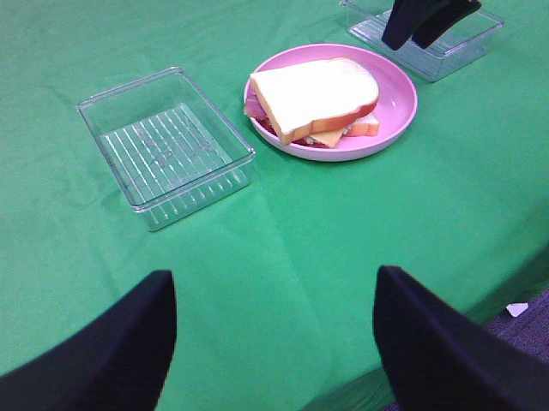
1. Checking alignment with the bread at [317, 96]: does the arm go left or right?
right
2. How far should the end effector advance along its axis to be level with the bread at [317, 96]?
391 millimetres
